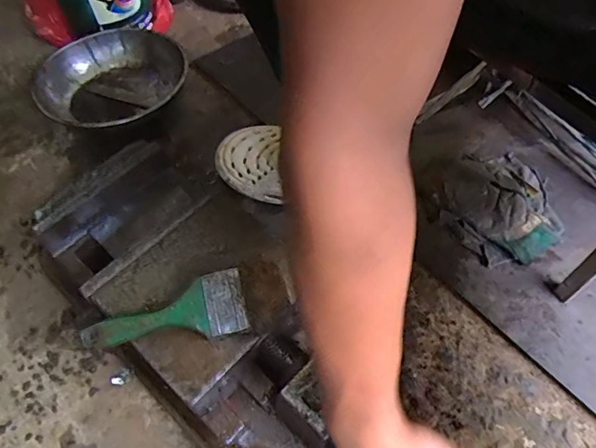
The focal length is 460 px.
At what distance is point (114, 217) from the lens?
57.4 cm

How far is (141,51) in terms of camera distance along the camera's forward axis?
2.967 ft

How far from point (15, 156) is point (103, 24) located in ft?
1.005

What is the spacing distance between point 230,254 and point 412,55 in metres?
0.324

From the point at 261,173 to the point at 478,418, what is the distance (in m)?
0.397

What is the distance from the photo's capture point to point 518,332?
0.543 meters

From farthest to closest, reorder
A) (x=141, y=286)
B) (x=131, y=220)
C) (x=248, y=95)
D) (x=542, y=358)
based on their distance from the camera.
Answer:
(x=248, y=95), (x=131, y=220), (x=542, y=358), (x=141, y=286)

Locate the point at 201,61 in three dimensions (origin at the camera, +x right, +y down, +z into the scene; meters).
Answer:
(-0.185, -0.311, 0.886)

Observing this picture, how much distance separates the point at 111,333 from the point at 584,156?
672 millimetres

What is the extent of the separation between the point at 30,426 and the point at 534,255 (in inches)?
25.06

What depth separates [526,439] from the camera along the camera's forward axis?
48.6cm

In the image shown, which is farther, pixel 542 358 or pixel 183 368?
pixel 542 358

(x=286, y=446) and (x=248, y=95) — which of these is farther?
(x=248, y=95)

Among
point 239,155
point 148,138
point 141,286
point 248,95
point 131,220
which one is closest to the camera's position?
point 141,286

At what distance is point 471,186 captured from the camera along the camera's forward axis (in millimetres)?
616

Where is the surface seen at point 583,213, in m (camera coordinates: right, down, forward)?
(0.382, -0.014, 0.619)

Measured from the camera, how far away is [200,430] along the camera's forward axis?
18.37 inches

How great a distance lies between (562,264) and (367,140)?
48.0 cm

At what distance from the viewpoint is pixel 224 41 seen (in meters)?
0.940

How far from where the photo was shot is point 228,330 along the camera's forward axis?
0.423 meters

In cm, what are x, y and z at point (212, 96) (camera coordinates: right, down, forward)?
(-15.9, -23.9, 86.5)

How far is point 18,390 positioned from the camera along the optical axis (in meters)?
0.548

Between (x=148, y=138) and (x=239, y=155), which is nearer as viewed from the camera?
(x=239, y=155)
